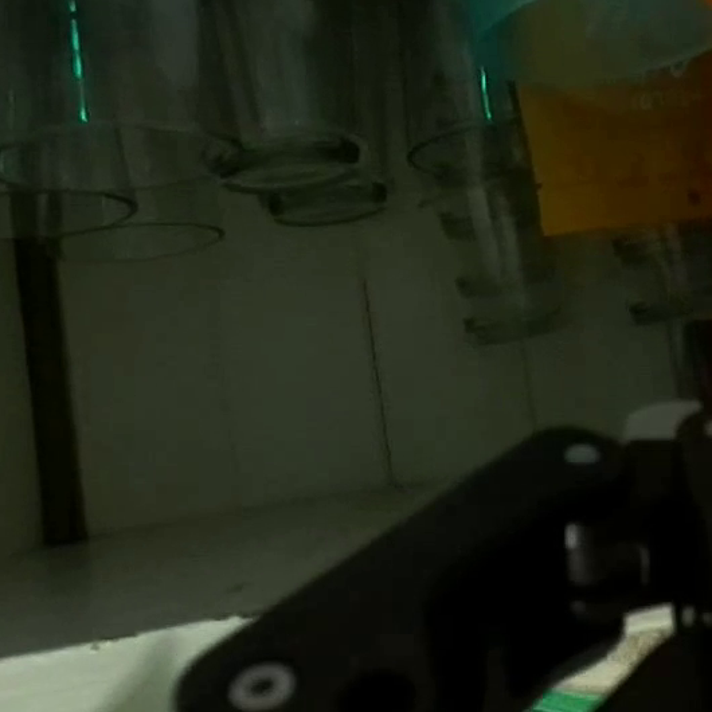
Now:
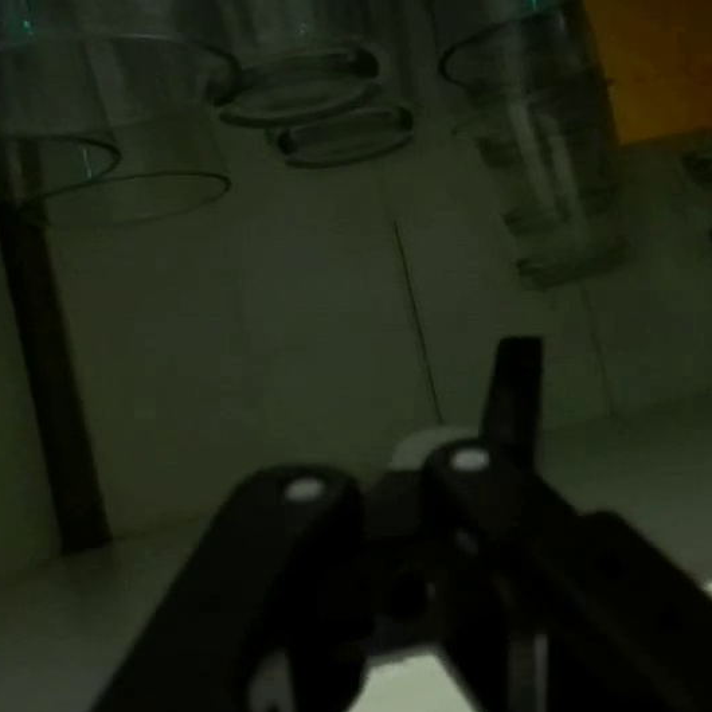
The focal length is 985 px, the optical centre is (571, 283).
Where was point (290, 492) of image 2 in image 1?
on the gripper
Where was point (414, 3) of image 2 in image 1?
[392, 101]
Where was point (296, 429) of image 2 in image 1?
[260, 451]
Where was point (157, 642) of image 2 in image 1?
on the gripper
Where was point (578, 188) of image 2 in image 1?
[521, 262]
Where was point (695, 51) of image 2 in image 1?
[610, 166]
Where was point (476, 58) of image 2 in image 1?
[439, 152]
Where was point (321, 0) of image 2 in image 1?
[315, 97]
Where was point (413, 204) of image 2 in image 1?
[380, 263]
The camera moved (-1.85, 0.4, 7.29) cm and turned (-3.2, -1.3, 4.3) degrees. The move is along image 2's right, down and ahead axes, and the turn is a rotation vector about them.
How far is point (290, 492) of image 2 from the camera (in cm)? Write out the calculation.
Match in image 1: it moves with the camera, so can't triangulate
Estimated depth ~ 11.0 cm
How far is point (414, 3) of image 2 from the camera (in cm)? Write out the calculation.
Match in image 1: (392, 101)
Lens distortion: small
Without the rotation = (392, 101) rotated by (3.2, 1.3, -4.3) degrees = (398, 58)
Shift in y = 58 - 3 = 55 px
Pixels from centre = 58 - 283 = -225 px
Depth = (focal length * move down - pixels from centre * move ahead) / shift = (985 * 0.4 - (-225) * 7.29) / 55 = (394 - (-1640.25)) / 55 = 2034.25 / 55 = 37.0 cm
